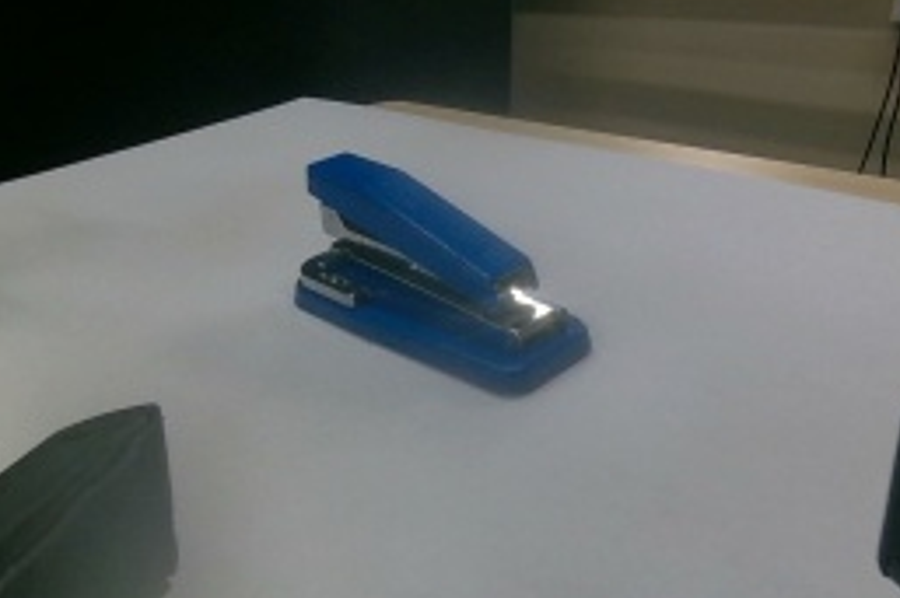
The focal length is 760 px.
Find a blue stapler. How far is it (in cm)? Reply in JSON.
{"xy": [421, 281], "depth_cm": 30.0}
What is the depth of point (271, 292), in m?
0.36
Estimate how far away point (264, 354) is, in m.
0.31
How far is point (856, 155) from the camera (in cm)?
138.2
